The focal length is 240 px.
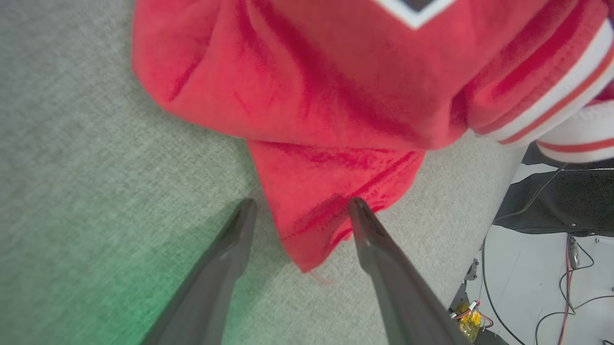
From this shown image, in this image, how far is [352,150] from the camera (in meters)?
0.108

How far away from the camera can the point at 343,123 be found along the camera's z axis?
89mm

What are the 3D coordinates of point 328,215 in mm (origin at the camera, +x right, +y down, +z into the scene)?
(10, 22, 105)

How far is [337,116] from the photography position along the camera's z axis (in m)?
0.088

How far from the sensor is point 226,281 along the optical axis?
2.68 inches

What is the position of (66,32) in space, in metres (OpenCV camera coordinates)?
(-0.077, -0.043, 0.072)

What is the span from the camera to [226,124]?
81 mm

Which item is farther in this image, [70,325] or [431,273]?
[431,273]

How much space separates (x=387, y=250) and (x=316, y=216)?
0.037 m

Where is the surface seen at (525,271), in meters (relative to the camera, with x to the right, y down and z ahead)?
(0.749, 0.364, 0.767)

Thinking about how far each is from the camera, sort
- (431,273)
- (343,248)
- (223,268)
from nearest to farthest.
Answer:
1. (223,268)
2. (343,248)
3. (431,273)

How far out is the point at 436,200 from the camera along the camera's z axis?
0.150 metres

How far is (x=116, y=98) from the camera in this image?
7.7cm

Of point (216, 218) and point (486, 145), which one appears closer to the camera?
point (216, 218)

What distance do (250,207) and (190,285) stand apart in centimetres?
3.4

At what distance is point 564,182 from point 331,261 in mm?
709

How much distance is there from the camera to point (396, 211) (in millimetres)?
134

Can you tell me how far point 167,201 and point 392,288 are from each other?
78 mm

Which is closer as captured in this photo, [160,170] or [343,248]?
[160,170]

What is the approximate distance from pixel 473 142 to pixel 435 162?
49 millimetres

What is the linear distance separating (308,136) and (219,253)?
1.95 inches

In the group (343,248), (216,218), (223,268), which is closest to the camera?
(223,268)

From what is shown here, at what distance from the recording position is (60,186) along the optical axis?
0.230ft
